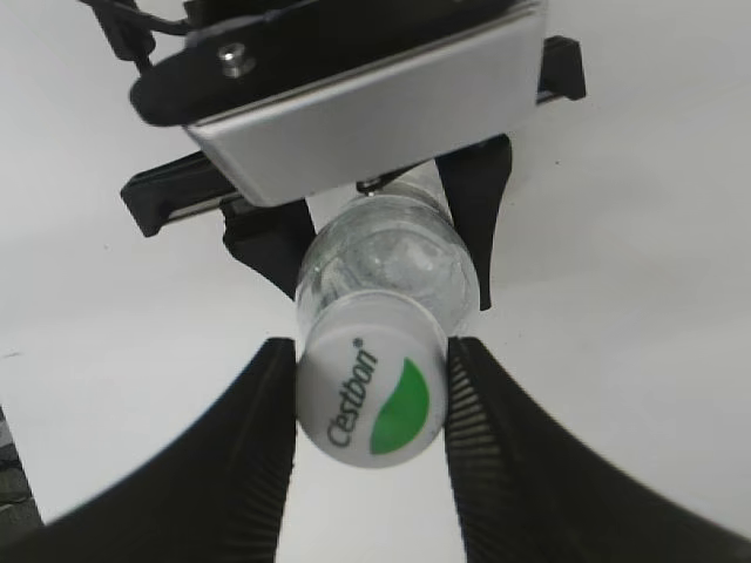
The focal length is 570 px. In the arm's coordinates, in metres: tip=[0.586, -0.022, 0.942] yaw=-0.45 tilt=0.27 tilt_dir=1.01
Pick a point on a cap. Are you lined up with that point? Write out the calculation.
Cap: pixel (370, 397)
Going straight down, the gripper lands at: (373, 381)
Error right in the picture ≈ -0.001 m
Error up in the picture ≈ -0.002 m
Picture right, in the arm's axes = (cos(yaw), sin(yaw)) = (cos(-0.45), sin(-0.45)) = (0.900, -0.435)
Picture up, in the arm's axes = (-sin(yaw), cos(yaw)) = (0.435, 0.900)
Move = error right * picture right + error up * picture up = -0.001 * (0.900, -0.435) + (-0.002) * (0.435, 0.900) = (-0.002, -0.001) m
Goal = tip + move = (0.586, -0.022) + (-0.002, -0.001) = (0.584, -0.023) m
Length of the move = sqrt((-0.002)^2 + (-0.001)^2) = 0.002 m
Lined up (within 0.02 m)? 0.002 < 0.02, so yes
